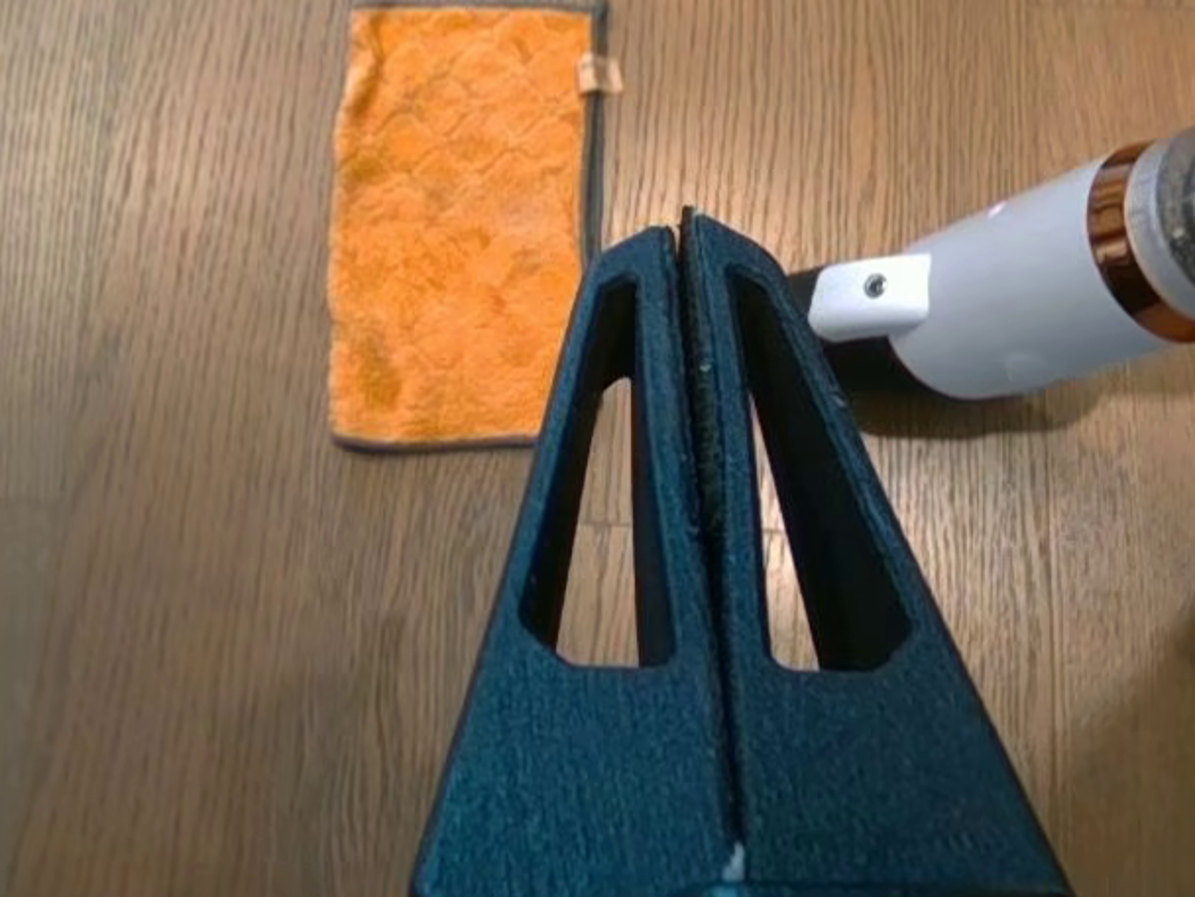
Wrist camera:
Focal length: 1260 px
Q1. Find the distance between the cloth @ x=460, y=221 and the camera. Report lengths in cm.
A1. 67.2 cm

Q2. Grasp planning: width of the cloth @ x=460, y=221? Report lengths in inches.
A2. 5.7 in

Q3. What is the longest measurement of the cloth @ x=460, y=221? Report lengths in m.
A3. 0.246 m

